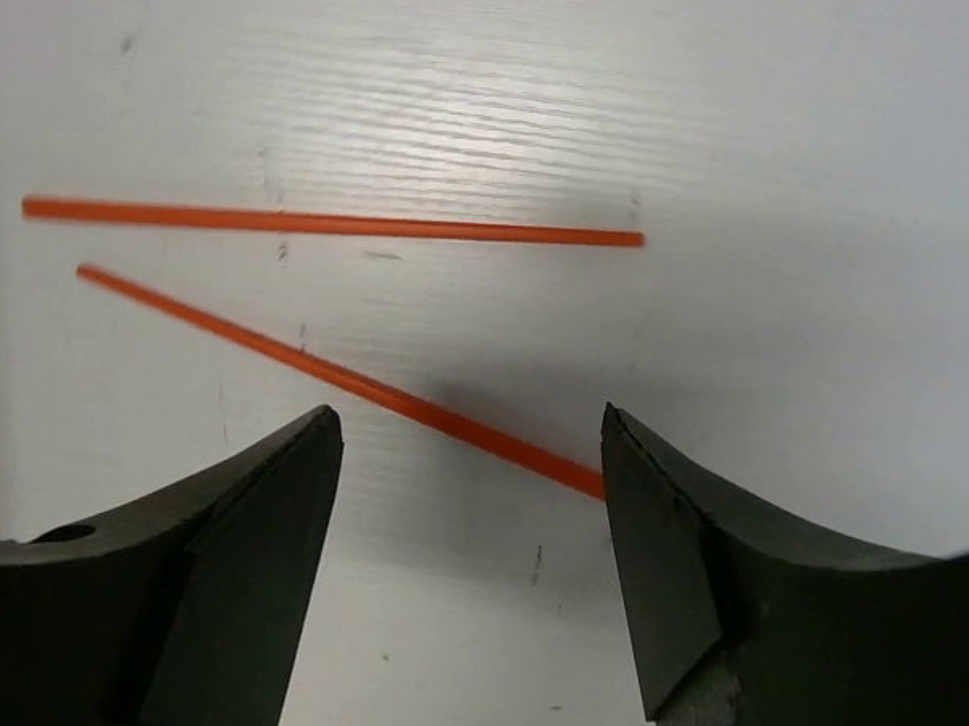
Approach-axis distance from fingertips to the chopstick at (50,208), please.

Estimated 76 mm.

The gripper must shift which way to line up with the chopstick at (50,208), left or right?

For the chopstick at (50,208), it's left.

